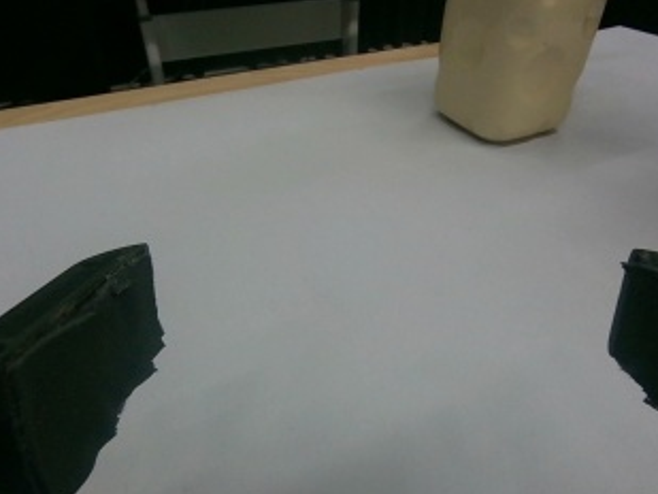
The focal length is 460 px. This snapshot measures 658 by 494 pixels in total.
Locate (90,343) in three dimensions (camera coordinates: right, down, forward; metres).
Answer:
(-0.035, 0.014, 0.068)

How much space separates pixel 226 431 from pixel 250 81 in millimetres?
385

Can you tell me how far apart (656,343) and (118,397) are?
90 millimetres

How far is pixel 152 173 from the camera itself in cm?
30.1

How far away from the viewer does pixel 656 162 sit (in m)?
0.318

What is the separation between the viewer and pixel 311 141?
33.8 centimetres

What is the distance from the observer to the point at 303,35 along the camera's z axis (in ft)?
5.660

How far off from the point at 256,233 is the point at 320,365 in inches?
3.67

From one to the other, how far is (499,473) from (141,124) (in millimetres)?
334

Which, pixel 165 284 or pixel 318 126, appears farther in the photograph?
pixel 318 126

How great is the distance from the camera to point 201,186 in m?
0.289

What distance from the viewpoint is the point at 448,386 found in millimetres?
179

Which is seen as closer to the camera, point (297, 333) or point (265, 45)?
point (297, 333)

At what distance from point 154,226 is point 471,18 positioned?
0.788ft

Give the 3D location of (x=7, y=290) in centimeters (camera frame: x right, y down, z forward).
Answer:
(-15.0, 2.0, 21.9)

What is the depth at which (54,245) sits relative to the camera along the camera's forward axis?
0.802ft

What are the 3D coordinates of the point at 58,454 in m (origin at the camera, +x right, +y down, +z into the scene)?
(-0.036, 0.028, 0.062)

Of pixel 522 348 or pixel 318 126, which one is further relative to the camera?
pixel 318 126

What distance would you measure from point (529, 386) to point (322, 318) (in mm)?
89

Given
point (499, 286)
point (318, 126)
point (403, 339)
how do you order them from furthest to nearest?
point (318, 126), point (499, 286), point (403, 339)

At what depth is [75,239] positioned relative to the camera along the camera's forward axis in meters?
0.249

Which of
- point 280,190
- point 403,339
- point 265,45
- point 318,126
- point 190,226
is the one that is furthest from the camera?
point 265,45

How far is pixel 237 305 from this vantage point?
21.2cm
